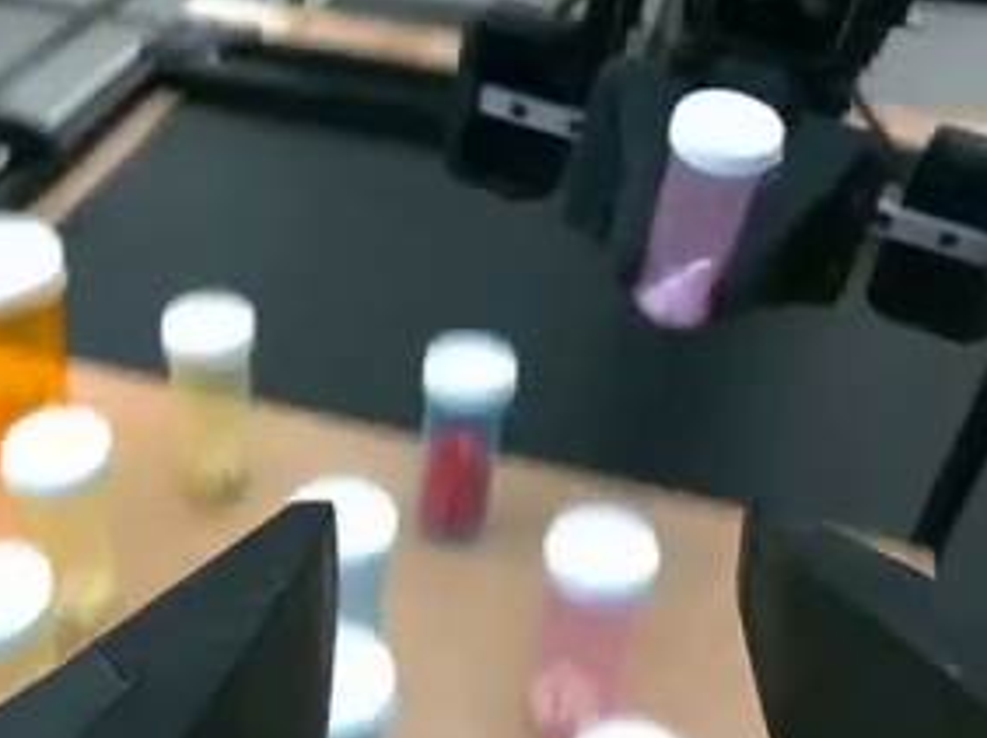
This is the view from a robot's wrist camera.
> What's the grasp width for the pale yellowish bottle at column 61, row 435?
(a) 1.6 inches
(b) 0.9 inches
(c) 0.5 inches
(b) 0.9 inches
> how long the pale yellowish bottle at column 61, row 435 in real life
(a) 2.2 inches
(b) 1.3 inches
(a) 2.2 inches
